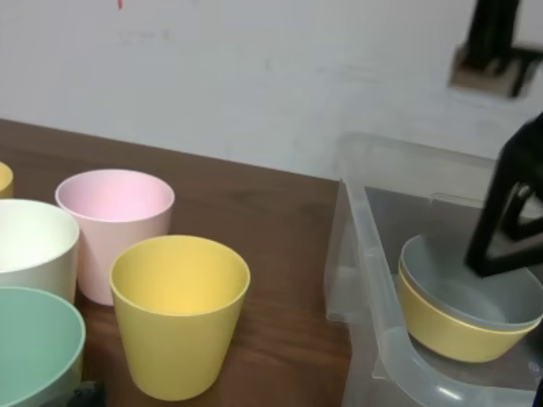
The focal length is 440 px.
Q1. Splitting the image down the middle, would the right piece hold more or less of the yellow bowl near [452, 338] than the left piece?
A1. More

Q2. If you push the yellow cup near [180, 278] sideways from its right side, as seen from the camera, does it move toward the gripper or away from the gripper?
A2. Away from the gripper

